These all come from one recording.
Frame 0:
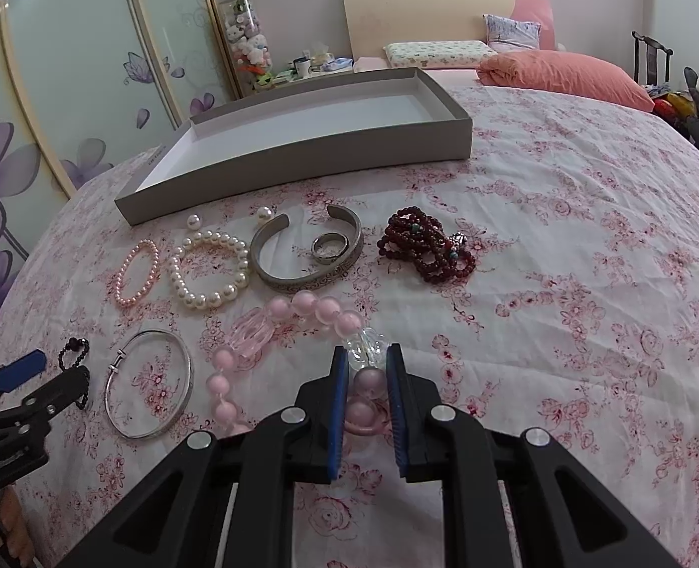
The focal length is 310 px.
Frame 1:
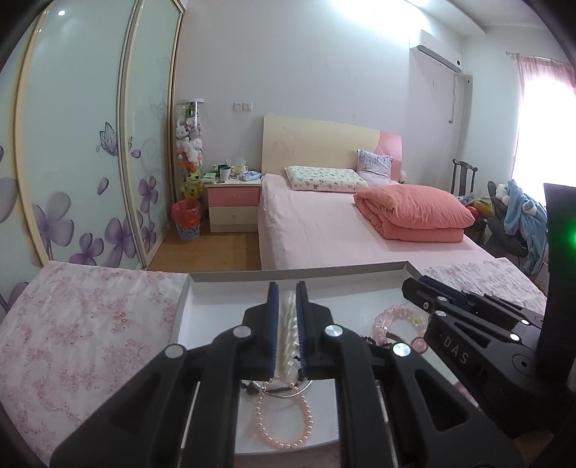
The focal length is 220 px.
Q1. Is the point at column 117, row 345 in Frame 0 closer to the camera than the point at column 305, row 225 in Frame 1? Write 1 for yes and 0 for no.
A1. 1

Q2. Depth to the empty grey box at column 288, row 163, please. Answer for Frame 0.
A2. 21.6 centimetres

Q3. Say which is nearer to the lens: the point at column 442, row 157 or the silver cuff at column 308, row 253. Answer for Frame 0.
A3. the silver cuff at column 308, row 253

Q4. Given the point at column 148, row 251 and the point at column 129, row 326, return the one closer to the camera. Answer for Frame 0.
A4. the point at column 129, row 326

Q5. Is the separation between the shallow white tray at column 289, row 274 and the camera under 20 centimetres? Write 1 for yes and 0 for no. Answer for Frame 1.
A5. 0

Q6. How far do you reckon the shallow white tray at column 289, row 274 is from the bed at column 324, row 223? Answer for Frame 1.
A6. 95.5 centimetres

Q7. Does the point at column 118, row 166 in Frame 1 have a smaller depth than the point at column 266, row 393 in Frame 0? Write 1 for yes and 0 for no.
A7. 0

